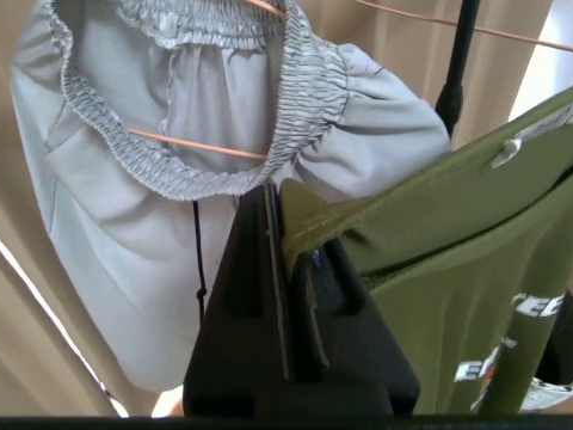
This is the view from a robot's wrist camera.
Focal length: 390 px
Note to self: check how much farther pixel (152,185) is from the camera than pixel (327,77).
69mm
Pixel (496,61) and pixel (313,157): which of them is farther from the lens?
pixel (496,61)
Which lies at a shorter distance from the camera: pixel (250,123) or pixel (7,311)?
pixel (250,123)
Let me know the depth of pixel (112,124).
299mm
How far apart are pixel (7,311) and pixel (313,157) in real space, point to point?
584mm
